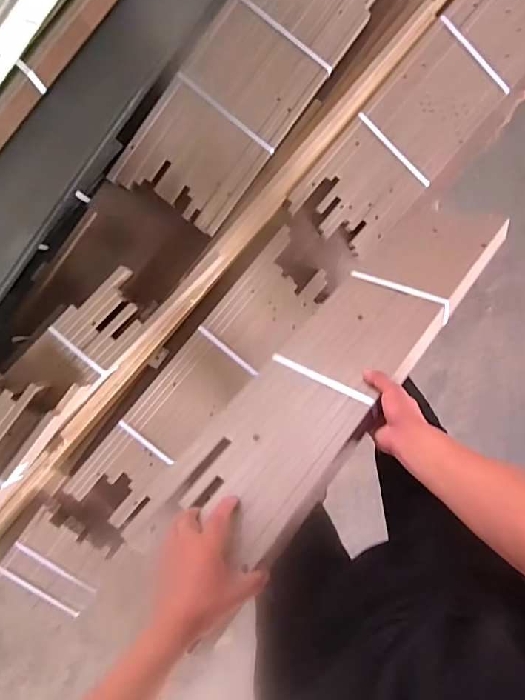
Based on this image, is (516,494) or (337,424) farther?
(337,424)

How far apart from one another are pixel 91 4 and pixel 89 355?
29.00 inches

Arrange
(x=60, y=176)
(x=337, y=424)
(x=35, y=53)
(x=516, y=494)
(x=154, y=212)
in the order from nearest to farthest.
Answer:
(x=516, y=494)
(x=337, y=424)
(x=35, y=53)
(x=60, y=176)
(x=154, y=212)

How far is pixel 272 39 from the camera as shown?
110.6cm

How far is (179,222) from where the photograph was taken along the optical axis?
3.867 feet

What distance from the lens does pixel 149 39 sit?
1.04 meters

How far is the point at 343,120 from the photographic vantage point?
1.13 metres

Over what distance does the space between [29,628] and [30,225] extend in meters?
1.31

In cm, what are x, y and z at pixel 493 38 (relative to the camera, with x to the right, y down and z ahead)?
(60.2, -80.5, 112.9)

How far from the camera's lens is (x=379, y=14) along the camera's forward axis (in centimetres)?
112.8

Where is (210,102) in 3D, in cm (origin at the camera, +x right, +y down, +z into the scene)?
(-12.1, -59.7, 110.3)

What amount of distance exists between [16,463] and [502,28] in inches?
63.54

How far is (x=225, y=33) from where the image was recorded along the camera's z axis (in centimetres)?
109.4

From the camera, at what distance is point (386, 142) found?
1144 mm

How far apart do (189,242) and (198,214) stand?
80 millimetres

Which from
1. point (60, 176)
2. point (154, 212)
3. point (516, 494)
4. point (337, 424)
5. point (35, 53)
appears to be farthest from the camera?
point (154, 212)

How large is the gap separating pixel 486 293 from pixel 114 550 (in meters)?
1.36

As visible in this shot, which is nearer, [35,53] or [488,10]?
[35,53]

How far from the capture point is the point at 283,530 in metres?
0.57

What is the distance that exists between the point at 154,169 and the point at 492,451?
1321 mm

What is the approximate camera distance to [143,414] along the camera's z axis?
3.950 ft

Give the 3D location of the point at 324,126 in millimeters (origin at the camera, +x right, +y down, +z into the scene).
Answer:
(162, -567, 1134)

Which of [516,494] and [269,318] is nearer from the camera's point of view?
[516,494]
